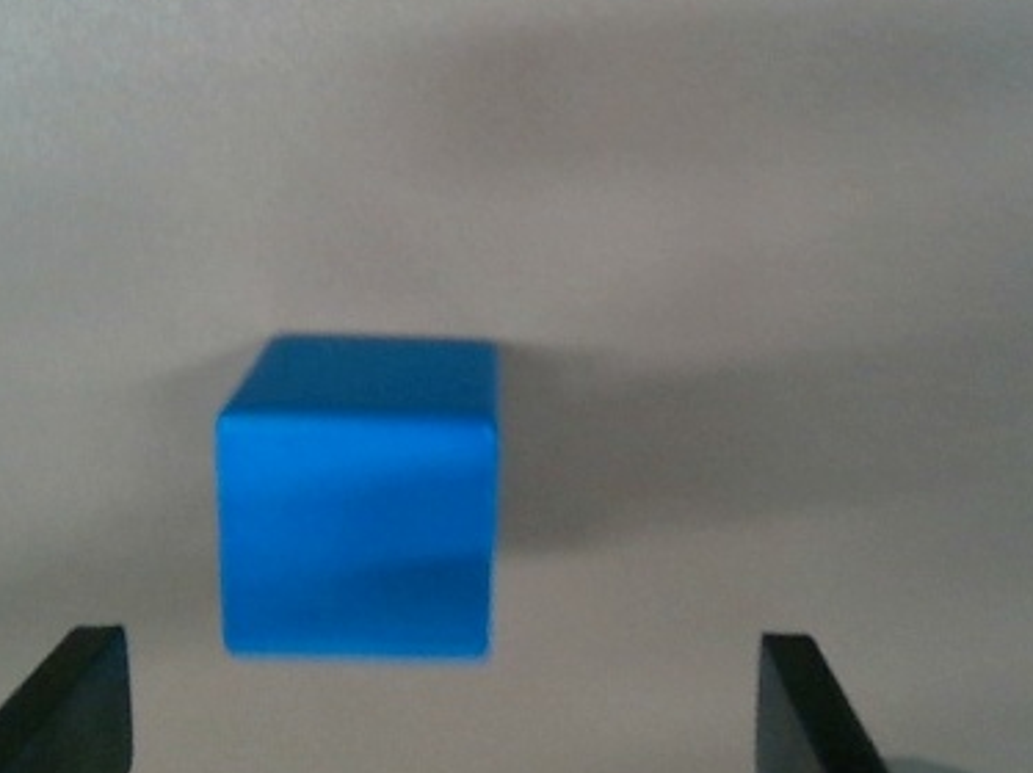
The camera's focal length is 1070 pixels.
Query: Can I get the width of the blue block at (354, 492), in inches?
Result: 1.9 in.
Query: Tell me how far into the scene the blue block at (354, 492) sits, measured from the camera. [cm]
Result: 18.8 cm.
